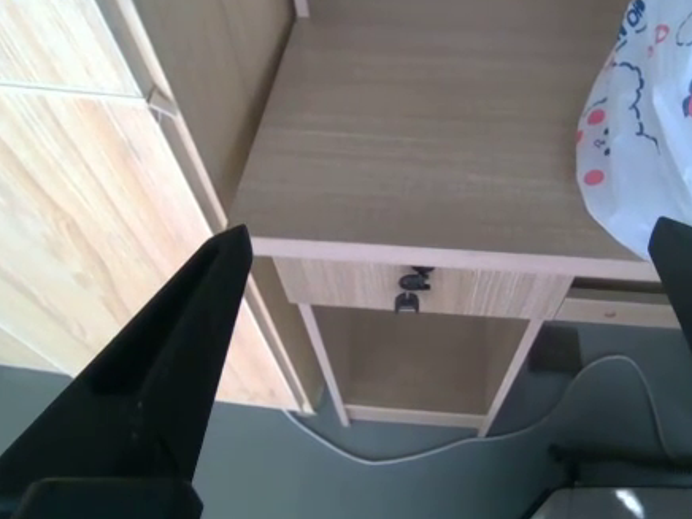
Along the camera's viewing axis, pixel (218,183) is 0.505 m out.
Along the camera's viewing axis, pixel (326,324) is 0.727 m out.
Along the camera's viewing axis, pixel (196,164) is 0.474 m out.
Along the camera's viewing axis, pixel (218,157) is 0.501 m out.
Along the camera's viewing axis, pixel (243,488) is 0.994 m out.
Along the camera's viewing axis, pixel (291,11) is 0.627 m out.
